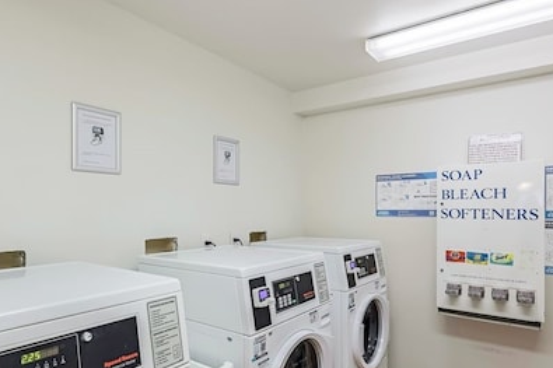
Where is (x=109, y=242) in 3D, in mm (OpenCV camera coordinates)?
(-854, 303, 1830)

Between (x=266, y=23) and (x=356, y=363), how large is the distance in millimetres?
2102

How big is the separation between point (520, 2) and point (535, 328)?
72.2 inches

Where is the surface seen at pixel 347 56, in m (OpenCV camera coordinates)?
(0.47, -0.86, 2.63)

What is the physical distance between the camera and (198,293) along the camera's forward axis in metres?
1.60

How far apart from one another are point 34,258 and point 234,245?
1255 millimetres

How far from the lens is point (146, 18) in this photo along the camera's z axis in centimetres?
209

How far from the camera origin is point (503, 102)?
259 cm

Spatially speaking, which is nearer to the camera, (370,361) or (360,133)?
(370,361)

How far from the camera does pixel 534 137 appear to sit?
8.15 ft

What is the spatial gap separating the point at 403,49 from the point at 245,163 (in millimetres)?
1279

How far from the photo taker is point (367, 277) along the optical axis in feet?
8.11

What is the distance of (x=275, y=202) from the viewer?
306 cm

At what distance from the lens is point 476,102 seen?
267 cm

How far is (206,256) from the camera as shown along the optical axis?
187cm

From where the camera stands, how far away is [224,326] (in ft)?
4.89

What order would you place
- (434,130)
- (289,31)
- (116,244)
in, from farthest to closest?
1. (434,130)
2. (289,31)
3. (116,244)

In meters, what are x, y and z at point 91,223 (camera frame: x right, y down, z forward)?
(-0.91, 0.20, 1.76)

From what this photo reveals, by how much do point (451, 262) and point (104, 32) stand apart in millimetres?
2498

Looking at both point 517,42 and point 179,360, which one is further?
point 517,42

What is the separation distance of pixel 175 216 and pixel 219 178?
0.45m

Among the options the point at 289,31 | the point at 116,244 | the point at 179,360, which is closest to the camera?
the point at 179,360
